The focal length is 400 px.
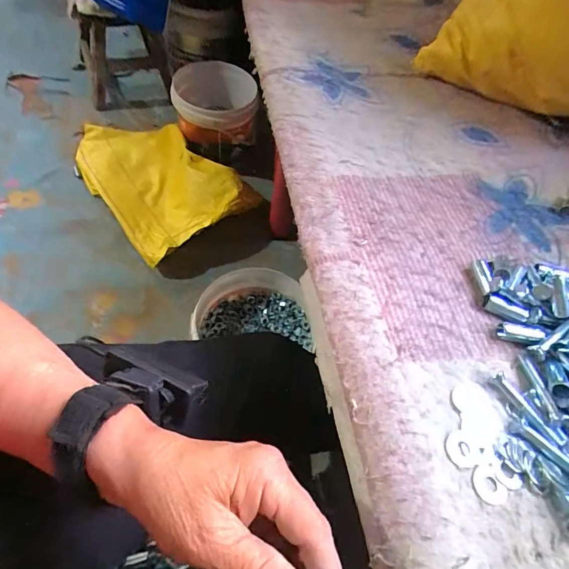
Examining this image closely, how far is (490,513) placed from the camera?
0.248m

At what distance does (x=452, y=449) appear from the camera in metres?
0.264

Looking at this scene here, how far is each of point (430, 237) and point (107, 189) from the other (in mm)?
812

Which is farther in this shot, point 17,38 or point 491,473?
point 17,38

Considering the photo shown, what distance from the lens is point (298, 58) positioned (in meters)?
0.501

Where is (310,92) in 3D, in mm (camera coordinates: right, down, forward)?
(30, -220, 459)

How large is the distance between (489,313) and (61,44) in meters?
1.358

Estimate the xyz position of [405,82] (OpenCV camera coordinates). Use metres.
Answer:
(0.154, -0.256, 0.510)

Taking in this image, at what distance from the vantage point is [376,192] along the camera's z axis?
15.49 inches

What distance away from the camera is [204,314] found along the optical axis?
69.4 centimetres

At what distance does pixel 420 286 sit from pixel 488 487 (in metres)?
0.150

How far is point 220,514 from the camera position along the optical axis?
0.623 ft

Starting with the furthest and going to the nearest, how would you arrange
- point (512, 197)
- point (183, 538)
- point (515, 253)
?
1. point (512, 197)
2. point (515, 253)
3. point (183, 538)

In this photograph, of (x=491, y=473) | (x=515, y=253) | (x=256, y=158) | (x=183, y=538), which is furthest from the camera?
(x=256, y=158)

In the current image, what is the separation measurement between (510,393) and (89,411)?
0.278m

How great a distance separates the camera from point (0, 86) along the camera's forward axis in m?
1.106

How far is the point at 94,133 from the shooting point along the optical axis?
1.030 metres

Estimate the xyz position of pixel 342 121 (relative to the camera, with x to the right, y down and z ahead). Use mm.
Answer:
(65, -181, 446)

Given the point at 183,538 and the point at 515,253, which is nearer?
the point at 183,538

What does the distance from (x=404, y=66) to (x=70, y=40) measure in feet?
3.519

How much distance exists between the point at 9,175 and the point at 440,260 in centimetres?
103.0

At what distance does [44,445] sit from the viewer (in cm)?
22.8

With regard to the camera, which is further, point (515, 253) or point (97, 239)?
point (97, 239)
